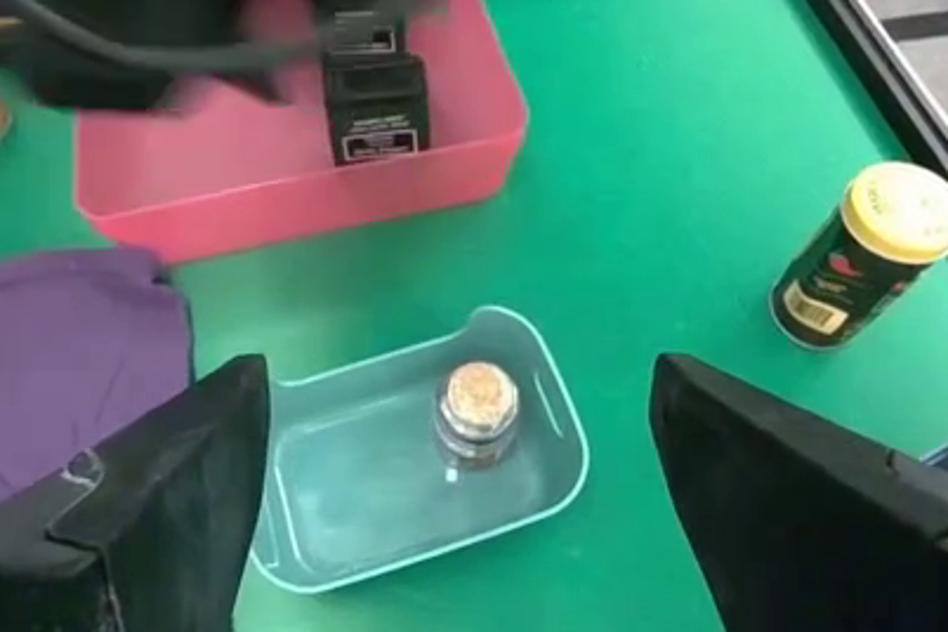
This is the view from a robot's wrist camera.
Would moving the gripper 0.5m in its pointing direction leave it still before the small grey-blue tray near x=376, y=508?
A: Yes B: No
B
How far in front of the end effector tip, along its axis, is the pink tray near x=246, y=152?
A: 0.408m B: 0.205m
A
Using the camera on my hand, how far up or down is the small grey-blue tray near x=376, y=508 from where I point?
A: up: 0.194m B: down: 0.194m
B
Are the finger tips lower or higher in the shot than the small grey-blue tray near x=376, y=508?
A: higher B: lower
A
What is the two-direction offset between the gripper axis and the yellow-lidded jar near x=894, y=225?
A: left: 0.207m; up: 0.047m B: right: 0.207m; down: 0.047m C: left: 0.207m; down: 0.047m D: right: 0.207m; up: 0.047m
B
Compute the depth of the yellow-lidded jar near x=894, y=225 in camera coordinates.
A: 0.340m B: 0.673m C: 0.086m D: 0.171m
A
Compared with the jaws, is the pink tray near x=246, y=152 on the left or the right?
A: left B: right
A
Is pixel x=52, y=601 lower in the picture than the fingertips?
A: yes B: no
A
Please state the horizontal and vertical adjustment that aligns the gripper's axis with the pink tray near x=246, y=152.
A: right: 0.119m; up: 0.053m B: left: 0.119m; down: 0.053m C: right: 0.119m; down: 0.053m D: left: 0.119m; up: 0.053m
B
